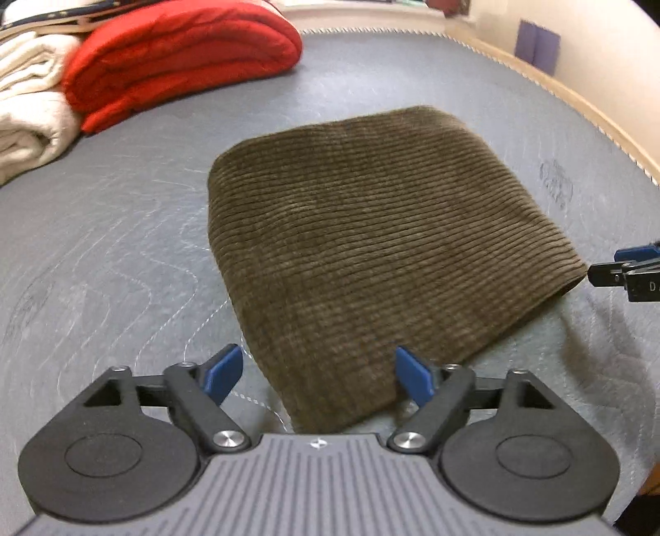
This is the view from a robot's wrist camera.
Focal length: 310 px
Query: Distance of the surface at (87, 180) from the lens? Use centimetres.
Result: About 39.5 cm from the camera.
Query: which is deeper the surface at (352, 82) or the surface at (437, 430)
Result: The surface at (352, 82) is the farther one.
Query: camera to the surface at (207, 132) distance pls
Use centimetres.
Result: Its depth is about 44.9 cm.
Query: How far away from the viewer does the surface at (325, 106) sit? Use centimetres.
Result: Approximately 49.6 cm.
